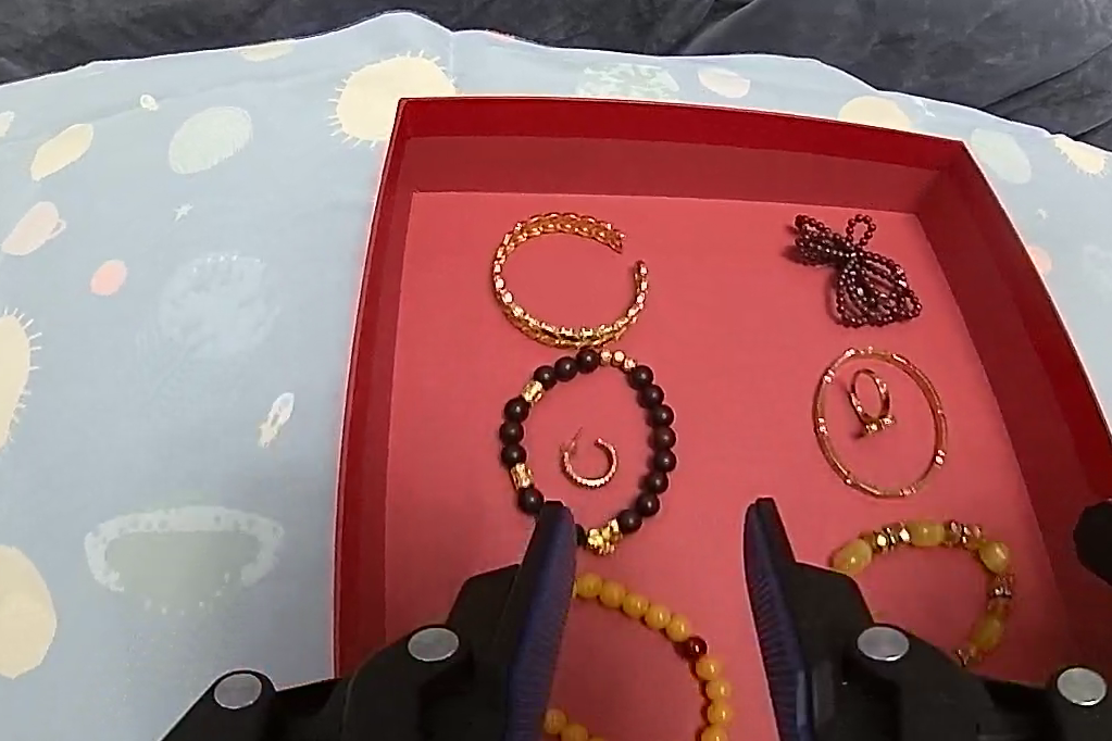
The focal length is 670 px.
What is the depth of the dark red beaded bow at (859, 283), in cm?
27.7
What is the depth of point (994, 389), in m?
0.26
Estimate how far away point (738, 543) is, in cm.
20.4
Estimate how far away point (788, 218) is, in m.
0.29
